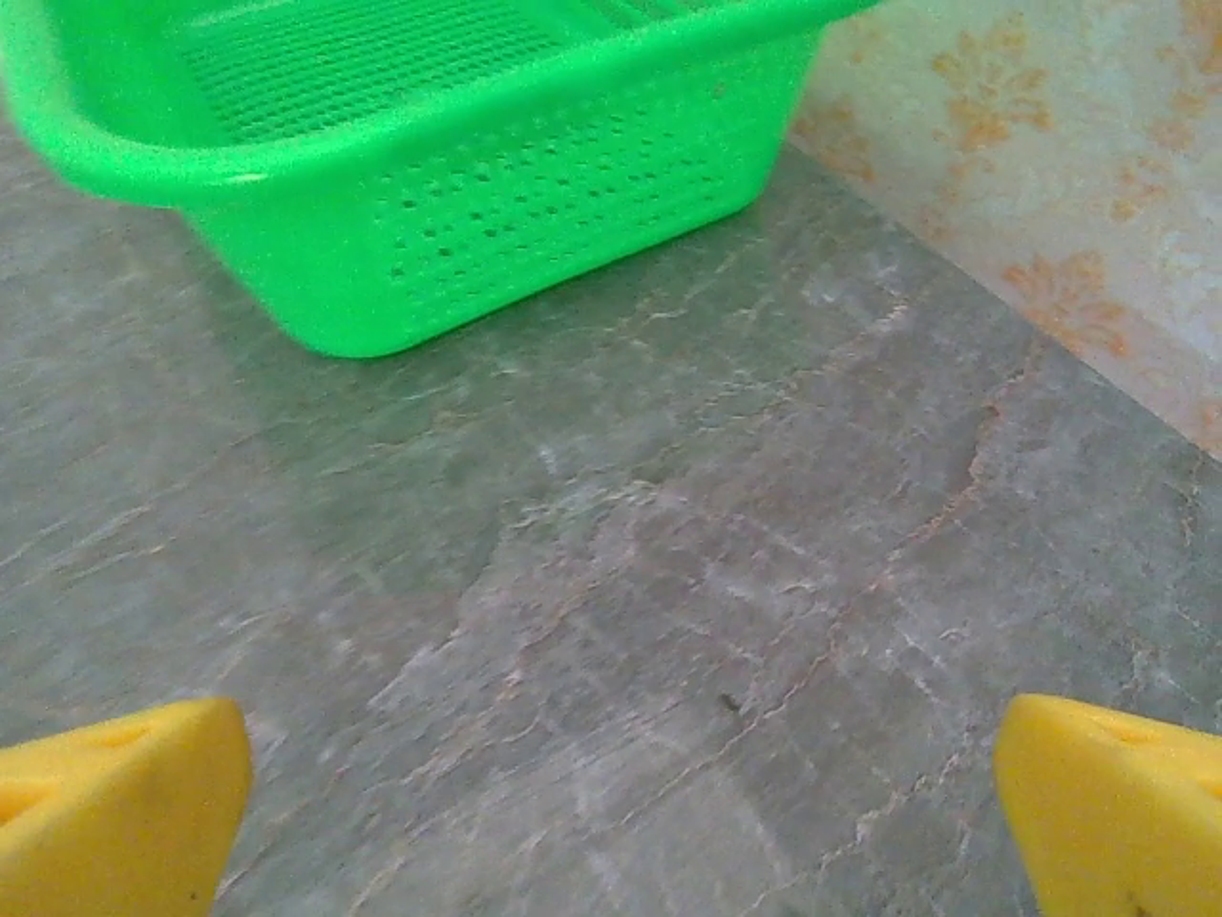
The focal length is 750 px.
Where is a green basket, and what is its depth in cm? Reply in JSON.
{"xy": [464, 134], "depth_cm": 17.4}
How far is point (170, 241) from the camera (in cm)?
29.9
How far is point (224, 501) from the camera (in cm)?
22.1
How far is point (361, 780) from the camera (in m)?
0.173
